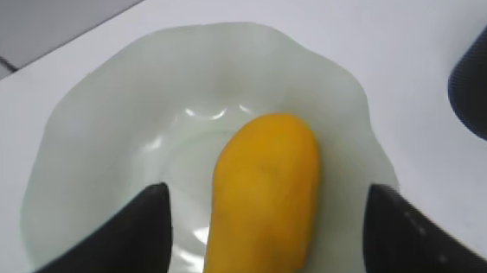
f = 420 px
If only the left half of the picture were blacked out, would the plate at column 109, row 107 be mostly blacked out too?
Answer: Yes.
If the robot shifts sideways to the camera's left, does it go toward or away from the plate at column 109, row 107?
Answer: Toward.
